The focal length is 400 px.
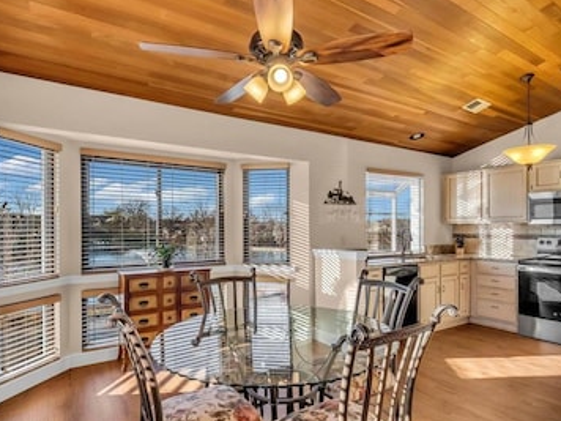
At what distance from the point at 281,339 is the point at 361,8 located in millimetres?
2207

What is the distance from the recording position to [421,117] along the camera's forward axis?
4.68 m

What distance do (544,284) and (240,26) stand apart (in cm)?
432

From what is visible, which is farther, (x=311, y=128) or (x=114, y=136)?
(x=311, y=128)

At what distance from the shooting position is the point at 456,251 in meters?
5.94

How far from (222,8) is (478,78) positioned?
2594 mm

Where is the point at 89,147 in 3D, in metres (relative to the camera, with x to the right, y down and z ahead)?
(-1.85, -0.60, 3.92)

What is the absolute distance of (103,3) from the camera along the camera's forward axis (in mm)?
2508

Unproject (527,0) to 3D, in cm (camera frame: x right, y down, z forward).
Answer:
(173, -146, 288)

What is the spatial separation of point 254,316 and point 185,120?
202cm

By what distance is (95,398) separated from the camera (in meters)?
3.10

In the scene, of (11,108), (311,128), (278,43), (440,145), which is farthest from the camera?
(440,145)

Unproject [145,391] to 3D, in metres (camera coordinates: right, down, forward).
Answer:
(-0.58, 0.78, 1.70)

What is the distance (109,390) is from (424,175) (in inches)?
188

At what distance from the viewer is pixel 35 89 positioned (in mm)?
3137

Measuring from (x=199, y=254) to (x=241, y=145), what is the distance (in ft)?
4.36

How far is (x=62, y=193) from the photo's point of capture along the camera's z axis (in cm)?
375

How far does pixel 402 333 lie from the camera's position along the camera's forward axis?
140 centimetres

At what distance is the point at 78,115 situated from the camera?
3306mm

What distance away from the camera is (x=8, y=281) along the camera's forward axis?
3.24 metres

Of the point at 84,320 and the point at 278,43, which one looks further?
the point at 84,320

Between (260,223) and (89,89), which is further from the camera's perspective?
(260,223)

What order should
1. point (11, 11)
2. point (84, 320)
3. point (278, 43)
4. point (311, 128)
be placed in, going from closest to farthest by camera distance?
point (278, 43), point (11, 11), point (84, 320), point (311, 128)
